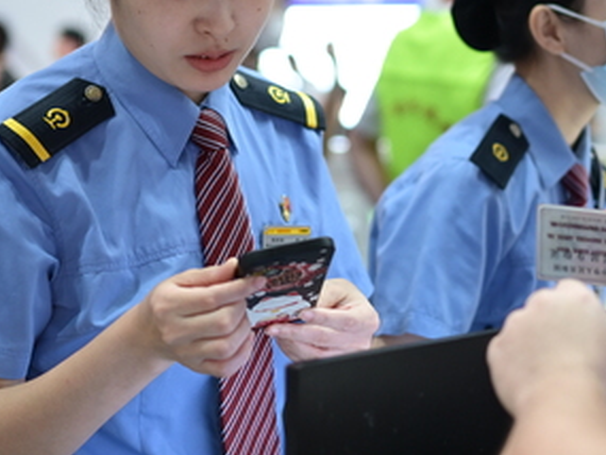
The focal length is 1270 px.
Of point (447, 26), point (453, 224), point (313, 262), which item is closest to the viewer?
point (313, 262)

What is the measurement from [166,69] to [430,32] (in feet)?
7.88

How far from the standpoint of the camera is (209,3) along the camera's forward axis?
4.33ft

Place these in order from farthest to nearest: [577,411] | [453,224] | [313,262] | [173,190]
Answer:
[453,224] > [173,190] > [313,262] > [577,411]

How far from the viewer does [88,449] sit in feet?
4.27

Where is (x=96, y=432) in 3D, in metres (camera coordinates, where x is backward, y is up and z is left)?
(-1.30, -0.21, 0.21)

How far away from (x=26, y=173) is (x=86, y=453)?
0.95 ft

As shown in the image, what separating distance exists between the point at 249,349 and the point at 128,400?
0.13 m

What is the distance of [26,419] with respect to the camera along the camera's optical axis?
1.20m

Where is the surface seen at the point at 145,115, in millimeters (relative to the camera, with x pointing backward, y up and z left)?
(-1386, 122, 172)

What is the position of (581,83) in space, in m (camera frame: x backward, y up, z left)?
(-2.01, 0.23, -0.45)

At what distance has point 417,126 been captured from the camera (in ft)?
11.9

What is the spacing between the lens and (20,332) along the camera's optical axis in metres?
1.27

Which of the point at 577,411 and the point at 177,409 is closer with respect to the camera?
the point at 577,411

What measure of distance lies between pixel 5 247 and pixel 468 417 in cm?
48

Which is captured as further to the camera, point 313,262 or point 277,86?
point 277,86

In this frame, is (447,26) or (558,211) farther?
(447,26)

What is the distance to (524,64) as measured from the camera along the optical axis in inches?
80.4

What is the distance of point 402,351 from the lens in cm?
109

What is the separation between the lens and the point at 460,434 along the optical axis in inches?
45.9

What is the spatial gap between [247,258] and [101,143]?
31 cm

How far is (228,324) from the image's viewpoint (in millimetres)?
1119

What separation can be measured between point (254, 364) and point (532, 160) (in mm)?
687
